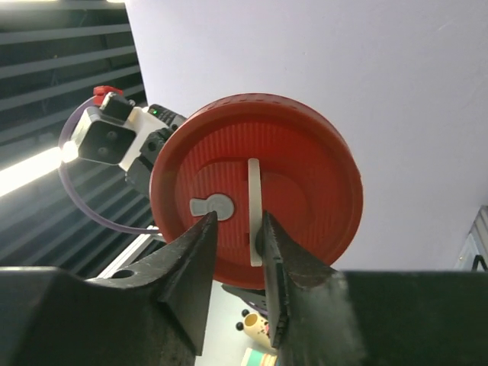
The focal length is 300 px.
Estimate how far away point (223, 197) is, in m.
0.158
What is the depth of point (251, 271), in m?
0.179
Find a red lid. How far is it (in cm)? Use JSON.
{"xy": [310, 179], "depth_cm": 15.1}
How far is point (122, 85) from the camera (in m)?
2.362
